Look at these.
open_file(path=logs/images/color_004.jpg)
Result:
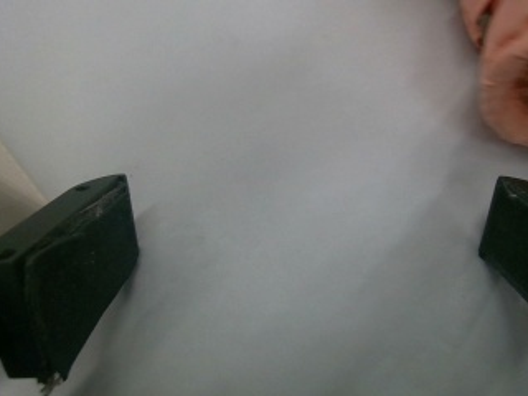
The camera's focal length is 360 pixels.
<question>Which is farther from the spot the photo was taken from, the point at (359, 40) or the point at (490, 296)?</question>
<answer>the point at (359, 40)</answer>
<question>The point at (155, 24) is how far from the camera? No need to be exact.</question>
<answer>13cm</answer>
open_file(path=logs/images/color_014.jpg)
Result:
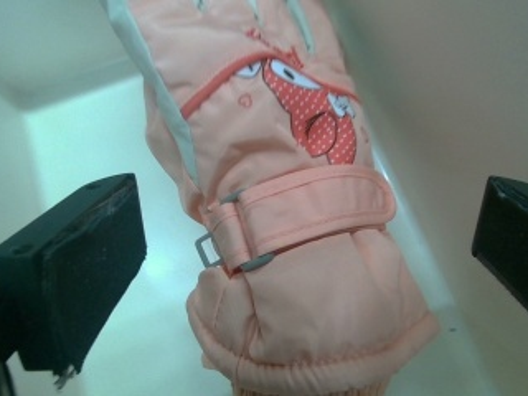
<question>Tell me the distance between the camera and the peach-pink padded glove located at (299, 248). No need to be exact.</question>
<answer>11cm</answer>
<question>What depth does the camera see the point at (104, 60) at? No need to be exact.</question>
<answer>23cm</answer>
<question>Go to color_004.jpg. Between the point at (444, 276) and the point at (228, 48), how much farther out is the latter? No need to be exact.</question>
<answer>4cm</answer>
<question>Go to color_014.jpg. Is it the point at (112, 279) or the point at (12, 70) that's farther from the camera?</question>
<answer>the point at (12, 70)</answer>
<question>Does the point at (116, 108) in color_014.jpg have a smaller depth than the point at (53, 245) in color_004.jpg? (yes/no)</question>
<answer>no</answer>
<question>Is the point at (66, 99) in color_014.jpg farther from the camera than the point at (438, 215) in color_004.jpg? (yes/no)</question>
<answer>yes</answer>
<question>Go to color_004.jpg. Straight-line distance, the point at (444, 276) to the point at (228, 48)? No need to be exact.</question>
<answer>10cm</answer>
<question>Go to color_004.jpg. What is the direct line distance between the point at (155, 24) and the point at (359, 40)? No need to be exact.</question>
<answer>7cm</answer>
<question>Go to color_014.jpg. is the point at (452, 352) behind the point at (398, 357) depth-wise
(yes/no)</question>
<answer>yes</answer>
